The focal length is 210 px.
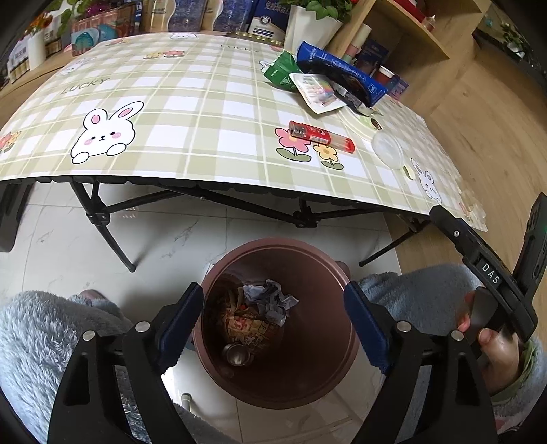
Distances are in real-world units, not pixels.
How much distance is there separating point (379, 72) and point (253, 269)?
82.6cm

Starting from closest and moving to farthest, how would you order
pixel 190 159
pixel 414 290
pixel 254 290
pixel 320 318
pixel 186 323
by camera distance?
pixel 186 323 < pixel 190 159 < pixel 414 290 < pixel 320 318 < pixel 254 290

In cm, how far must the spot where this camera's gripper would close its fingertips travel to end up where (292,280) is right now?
29.0

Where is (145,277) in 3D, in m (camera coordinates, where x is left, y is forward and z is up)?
(0.366, 0.515, -0.146)

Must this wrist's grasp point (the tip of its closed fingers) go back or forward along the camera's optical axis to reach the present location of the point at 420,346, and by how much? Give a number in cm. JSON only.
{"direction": "back", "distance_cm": 7.6}

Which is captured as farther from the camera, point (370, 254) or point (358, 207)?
point (370, 254)

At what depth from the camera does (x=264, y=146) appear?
187 millimetres

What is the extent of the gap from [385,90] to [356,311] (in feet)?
1.052

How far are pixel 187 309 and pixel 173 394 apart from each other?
55.6 cm

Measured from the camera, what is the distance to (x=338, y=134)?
0.249m

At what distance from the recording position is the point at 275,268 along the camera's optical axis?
1.275 feet

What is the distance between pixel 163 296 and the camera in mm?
511

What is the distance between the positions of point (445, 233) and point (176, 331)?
208 millimetres

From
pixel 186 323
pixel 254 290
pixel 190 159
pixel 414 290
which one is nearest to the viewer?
pixel 186 323

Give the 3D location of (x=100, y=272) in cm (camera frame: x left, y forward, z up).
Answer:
(51.3, 46.4, -13.6)

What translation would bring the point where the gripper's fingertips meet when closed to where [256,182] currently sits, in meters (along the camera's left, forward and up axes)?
(0.012, 0.032, 0.070)

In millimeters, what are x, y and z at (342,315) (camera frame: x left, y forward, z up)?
(-121, 327, -153)

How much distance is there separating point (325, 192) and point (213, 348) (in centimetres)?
34.1

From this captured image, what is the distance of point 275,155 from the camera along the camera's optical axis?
0.185m

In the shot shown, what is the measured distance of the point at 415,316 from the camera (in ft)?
0.780

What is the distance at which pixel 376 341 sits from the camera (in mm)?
67

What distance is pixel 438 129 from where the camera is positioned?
62.4cm

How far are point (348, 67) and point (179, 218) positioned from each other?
0.617 meters

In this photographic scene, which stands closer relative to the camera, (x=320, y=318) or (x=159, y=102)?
(x=159, y=102)

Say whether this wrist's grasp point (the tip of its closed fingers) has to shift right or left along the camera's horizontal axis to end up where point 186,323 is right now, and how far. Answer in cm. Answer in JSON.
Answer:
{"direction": "left", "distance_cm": 3.8}

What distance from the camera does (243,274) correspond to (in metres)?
0.389

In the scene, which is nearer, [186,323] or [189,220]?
[186,323]
